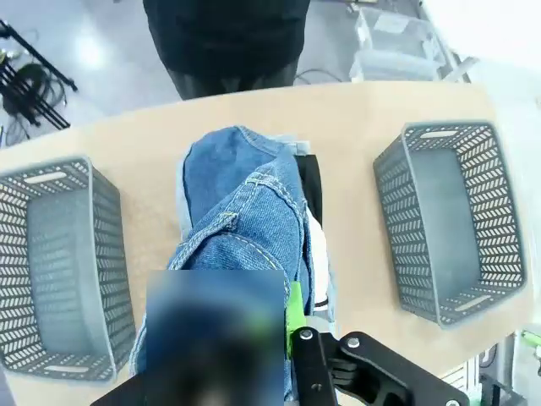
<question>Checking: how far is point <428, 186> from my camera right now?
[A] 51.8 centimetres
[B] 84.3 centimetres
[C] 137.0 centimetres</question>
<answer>[A] 51.8 centimetres</answer>
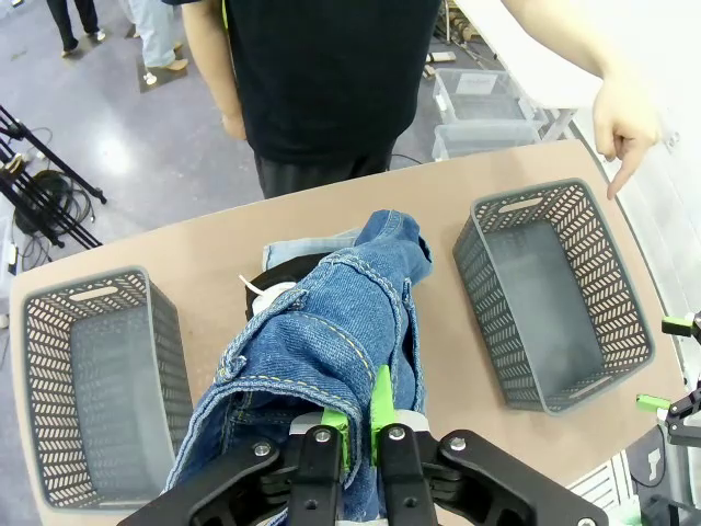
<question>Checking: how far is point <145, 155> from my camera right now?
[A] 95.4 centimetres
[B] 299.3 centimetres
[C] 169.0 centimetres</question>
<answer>[C] 169.0 centimetres</answer>
